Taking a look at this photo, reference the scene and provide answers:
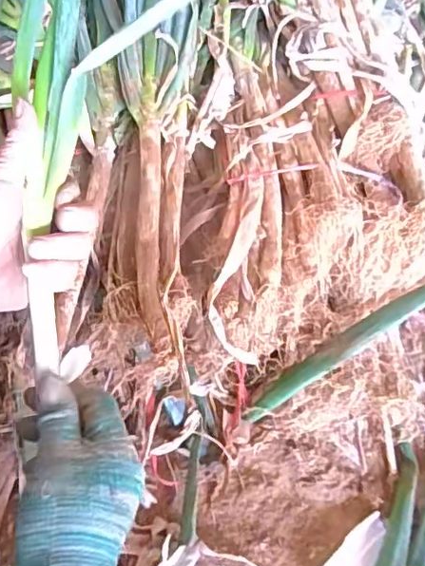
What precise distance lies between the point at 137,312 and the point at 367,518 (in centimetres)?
42.3

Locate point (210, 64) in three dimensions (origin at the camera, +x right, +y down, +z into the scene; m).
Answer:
(-0.002, -0.379, 0.889)

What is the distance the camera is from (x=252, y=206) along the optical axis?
0.753m

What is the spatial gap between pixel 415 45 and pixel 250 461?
0.737 metres

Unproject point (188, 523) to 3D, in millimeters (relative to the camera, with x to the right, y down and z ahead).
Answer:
(-39, 292, 758)

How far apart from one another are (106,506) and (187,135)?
1.866 ft

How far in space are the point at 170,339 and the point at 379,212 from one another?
352 mm

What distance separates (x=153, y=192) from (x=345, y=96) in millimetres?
354

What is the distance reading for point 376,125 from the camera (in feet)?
2.651

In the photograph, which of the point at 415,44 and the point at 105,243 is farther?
the point at 415,44

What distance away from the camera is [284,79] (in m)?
0.903

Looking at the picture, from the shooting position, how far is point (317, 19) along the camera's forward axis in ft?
2.867

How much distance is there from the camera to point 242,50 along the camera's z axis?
87.5 centimetres

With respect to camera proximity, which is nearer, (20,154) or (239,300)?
(20,154)

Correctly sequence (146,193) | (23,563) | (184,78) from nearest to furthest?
(23,563) < (146,193) < (184,78)

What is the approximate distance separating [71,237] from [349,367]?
55.9cm

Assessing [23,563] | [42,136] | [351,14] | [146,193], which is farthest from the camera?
[351,14]

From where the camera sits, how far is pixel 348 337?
83.1 cm

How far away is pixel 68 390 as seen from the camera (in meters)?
0.393

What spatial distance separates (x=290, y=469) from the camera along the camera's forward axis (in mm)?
840

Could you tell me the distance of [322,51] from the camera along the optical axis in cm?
85.9

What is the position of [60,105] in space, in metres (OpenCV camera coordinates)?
(-0.118, -0.139, 0.392)

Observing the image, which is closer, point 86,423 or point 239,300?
point 86,423
